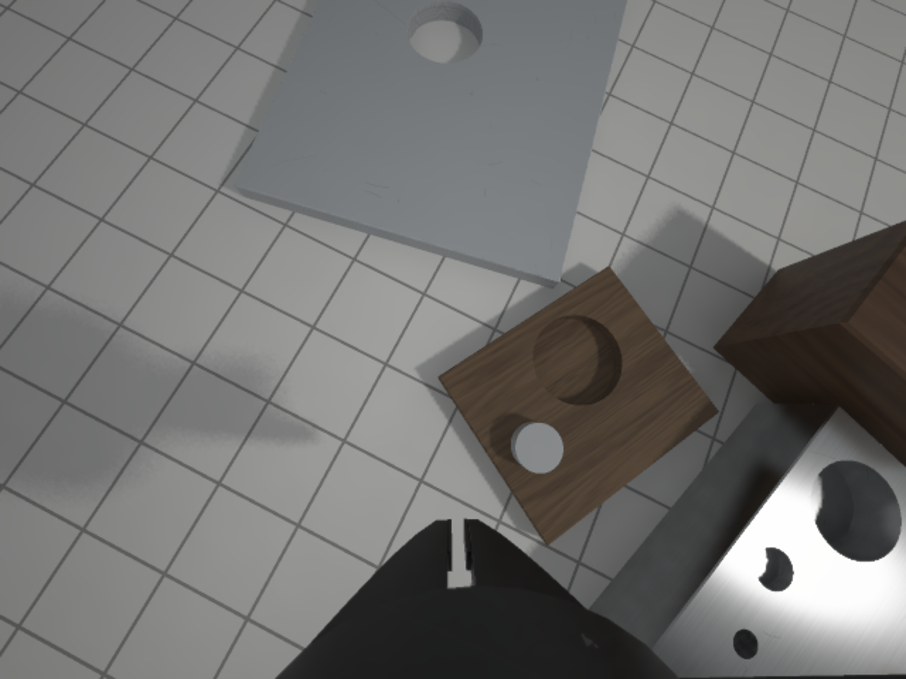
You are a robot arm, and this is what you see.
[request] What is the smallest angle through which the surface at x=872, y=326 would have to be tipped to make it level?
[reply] 0 degrees
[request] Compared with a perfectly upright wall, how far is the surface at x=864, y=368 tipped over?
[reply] 0 degrees
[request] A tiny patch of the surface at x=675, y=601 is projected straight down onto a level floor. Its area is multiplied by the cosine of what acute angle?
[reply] 90 degrees
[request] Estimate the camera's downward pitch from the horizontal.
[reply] 79 degrees
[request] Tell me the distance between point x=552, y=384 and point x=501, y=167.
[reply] 11 cm
